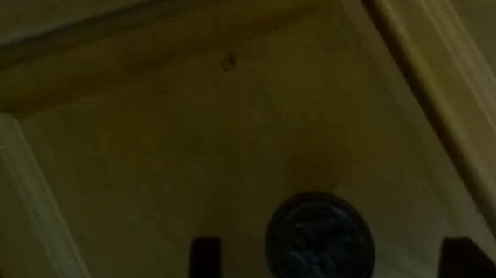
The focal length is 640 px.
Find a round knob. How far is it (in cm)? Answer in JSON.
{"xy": [320, 248], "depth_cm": 16.4}
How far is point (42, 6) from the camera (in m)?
0.176
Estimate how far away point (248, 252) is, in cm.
17.7
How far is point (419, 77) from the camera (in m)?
0.218
